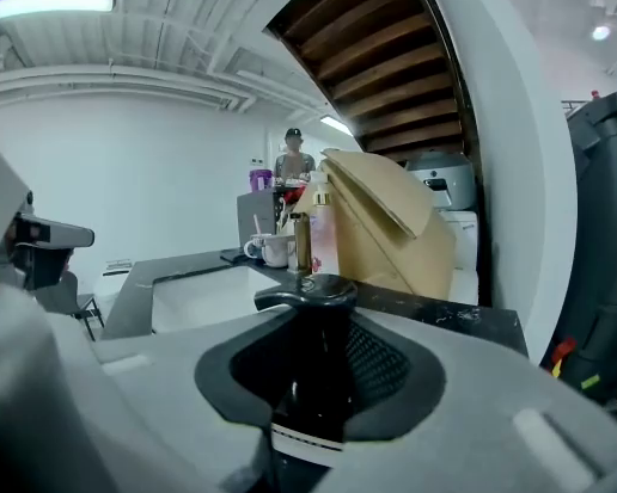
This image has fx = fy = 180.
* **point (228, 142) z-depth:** 214.3 cm
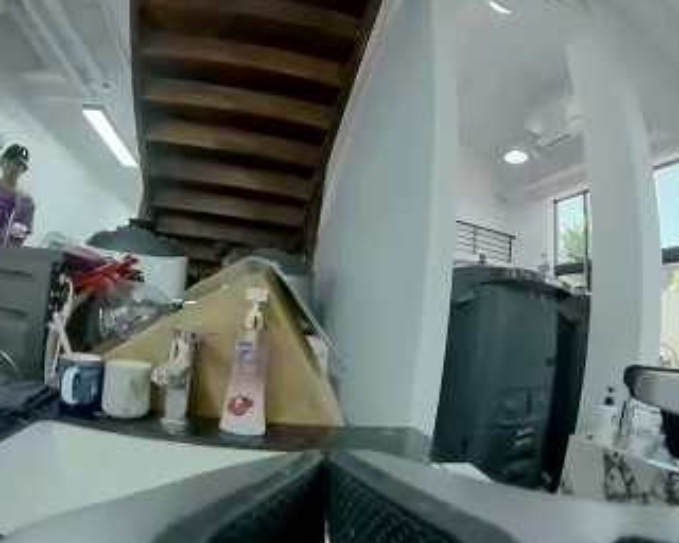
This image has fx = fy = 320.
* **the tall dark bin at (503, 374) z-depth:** 104.0 cm
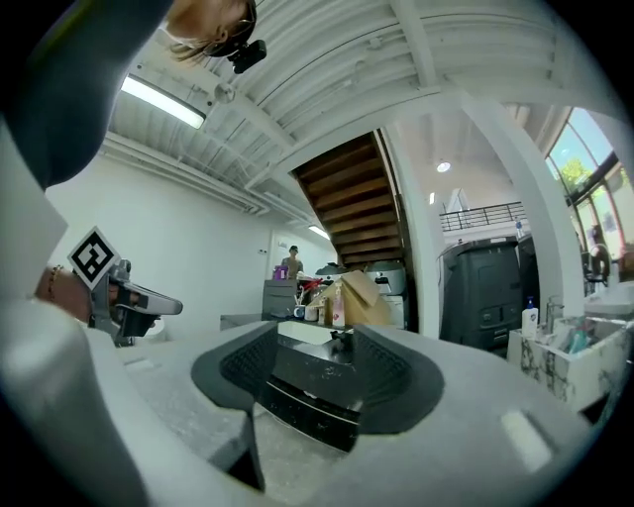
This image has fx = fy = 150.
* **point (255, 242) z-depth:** 289.1 cm
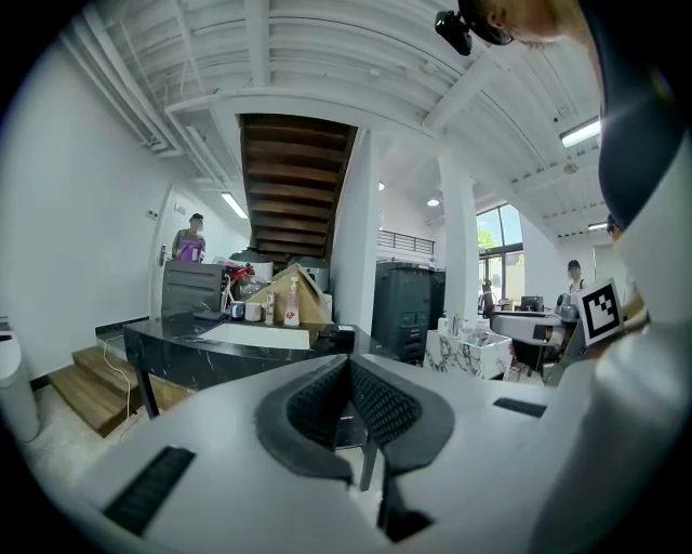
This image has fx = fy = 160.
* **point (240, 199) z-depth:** 273.9 cm
